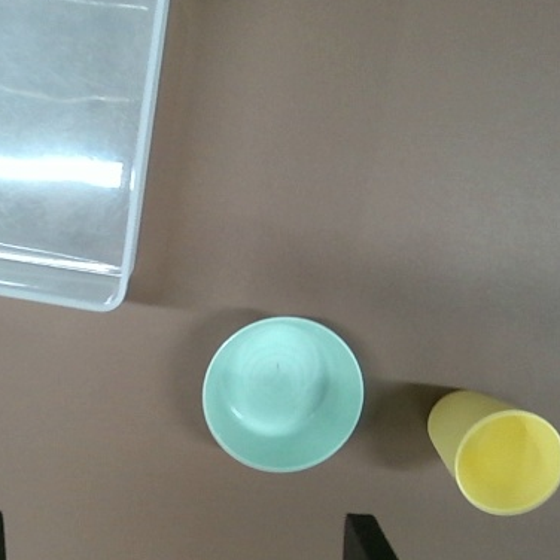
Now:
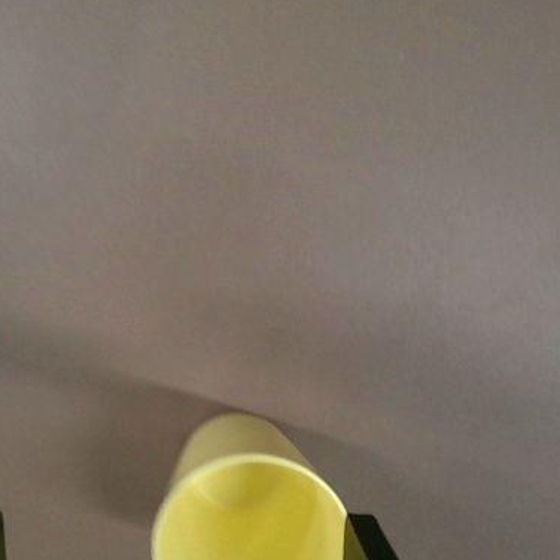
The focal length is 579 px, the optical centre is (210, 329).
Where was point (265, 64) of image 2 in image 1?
[446, 186]
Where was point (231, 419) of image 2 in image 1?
[455, 395]
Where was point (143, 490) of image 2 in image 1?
[403, 452]
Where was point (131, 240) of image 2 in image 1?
[379, 304]
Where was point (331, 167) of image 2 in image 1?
[493, 238]
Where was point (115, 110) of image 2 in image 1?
[360, 230]
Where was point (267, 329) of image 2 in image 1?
[466, 342]
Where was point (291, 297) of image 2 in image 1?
[478, 320]
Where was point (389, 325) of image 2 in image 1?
[541, 326]
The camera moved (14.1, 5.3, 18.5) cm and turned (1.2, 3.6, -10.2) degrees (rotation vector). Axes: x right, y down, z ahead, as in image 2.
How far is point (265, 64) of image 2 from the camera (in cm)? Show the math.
In image 1: (446, 186)
Lens distortion: small
Without the rotation = (446, 186) rotated by (-1.2, -3.6, 10.2) degrees = (424, 242)
Disparity in y = 242 - 64 = 178 px
Pixels from centre = 242 - 329 = -87 px
Depth = (focal length · move down - pixels from centre · move ahead) / disparity = (579 · 5.3 - (-87) · 18.5) / 178 = (3068.7 - (-1609.5)) / 178 = 4678.2 / 178 = 26.3 cm
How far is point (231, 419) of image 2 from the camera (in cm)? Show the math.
In image 1: (455, 395)
Lens distortion: small
Without the rotation = (455, 395) rotated by (-1.2, -3.6, 10.2) degrees = (398, 444)
Disparity in x = 398 - 231 = 167 px
Pixels from centre = 398 - 210 = 188 px
Depth = (focal length · move right - pixels from centre · move ahead) / disparity = (579 · 14.1 - 188 · 18.5) / 167 = (8163.9 - 3478) / 167 = 4685.9 / 167 = 28.1 cm
